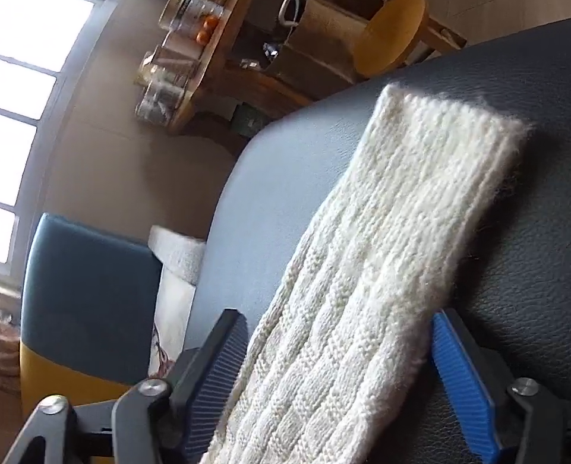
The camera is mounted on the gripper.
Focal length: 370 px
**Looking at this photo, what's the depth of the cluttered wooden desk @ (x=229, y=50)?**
703 mm

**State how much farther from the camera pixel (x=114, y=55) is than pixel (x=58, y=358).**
253 mm

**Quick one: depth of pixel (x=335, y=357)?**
154 mm

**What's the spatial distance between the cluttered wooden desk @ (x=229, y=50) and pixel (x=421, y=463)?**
776 mm

